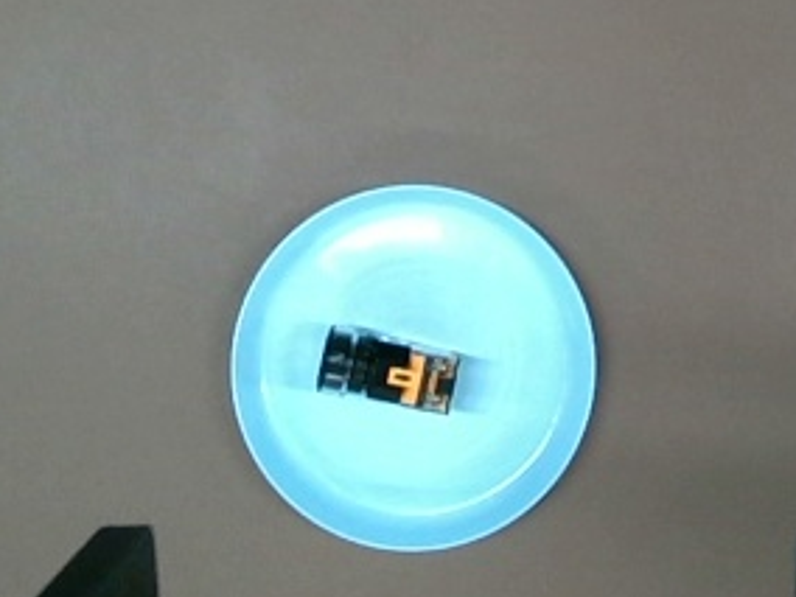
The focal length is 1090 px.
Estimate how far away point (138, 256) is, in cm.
57.4
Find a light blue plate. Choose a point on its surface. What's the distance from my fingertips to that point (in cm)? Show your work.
Where the fingertips would meet: at (476, 591), depth ≈ 16.4 cm
Light blue plate: at (433, 267), depth ≈ 56.9 cm
Ahead = object depth − fingertip depth = 56.9 − 16.4 = 40.5 cm
Right of the fingertips ≈ -4.8 cm
Down from the fingertips ≈ -1.7 cm
Total distance = √(ahead² + right² + down²) = √(40.5² + (-4.8)² + (-1.7)²) = 40.8 cm
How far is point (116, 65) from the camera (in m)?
0.580
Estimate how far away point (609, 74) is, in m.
0.583
